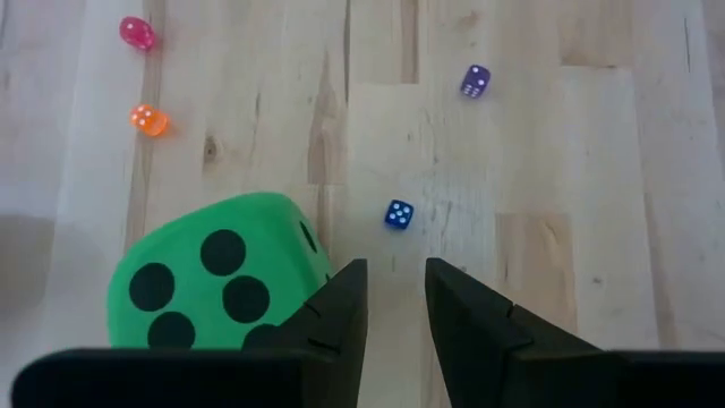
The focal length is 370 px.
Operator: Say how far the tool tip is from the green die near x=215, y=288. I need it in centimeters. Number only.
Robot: 6.9
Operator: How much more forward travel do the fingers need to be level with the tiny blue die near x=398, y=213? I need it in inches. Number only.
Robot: 3.8
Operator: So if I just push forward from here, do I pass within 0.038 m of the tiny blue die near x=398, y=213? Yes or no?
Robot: yes
